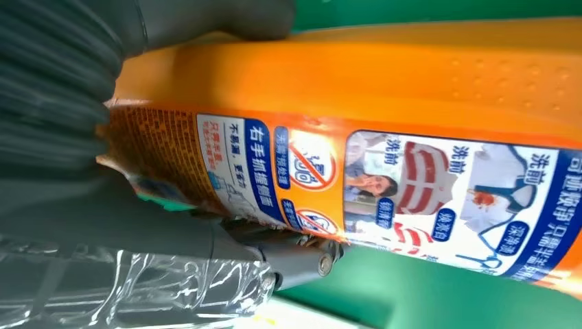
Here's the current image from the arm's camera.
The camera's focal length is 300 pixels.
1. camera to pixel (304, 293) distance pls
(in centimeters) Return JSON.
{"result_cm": 31.8}
